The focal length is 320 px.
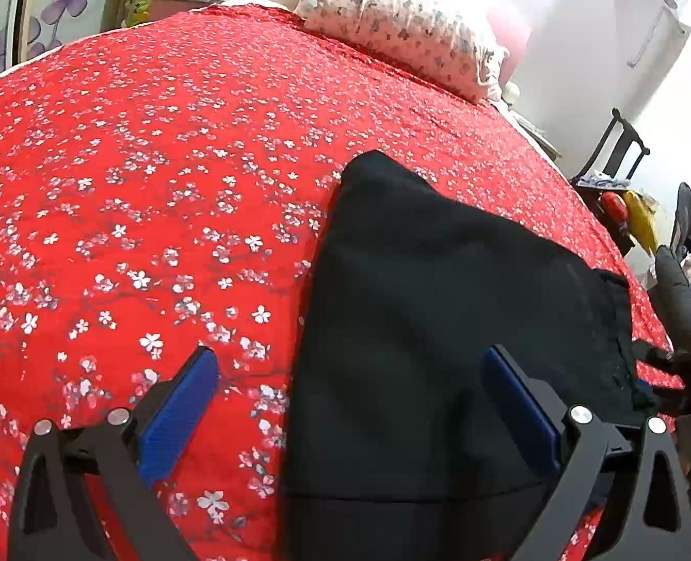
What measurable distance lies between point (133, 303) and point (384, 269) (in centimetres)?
12.3

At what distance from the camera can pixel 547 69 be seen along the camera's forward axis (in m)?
1.346

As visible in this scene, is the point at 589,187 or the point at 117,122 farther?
the point at 589,187

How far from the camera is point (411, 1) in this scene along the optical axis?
0.698 m

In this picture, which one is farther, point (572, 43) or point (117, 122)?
point (572, 43)

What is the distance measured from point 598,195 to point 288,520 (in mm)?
1898

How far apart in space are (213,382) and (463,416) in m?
0.102

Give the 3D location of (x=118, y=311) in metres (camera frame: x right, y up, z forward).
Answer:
(-0.097, -0.015, 0.109)

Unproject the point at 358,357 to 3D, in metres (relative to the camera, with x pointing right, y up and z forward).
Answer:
(0.005, -0.033, 0.132)

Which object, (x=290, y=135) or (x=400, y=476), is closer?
(x=400, y=476)

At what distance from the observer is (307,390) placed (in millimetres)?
122

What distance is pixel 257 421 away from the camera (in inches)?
4.24

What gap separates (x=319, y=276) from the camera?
0.161 m

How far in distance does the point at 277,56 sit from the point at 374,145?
33.7 cm

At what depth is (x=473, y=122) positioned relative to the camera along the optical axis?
0.711 m

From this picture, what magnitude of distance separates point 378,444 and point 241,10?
119.7 centimetres

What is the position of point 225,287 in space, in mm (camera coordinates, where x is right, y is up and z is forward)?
(-58, -4, 146)

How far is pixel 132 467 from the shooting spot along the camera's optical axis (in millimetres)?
48

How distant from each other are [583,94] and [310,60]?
6.843 ft

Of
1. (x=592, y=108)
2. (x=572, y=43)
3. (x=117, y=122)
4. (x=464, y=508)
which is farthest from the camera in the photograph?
(x=592, y=108)

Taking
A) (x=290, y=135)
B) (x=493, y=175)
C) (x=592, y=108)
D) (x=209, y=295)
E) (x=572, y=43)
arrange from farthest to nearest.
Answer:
(x=592, y=108)
(x=572, y=43)
(x=493, y=175)
(x=290, y=135)
(x=209, y=295)

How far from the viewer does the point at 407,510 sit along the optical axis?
9.1 centimetres

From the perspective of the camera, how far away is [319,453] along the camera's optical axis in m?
0.103
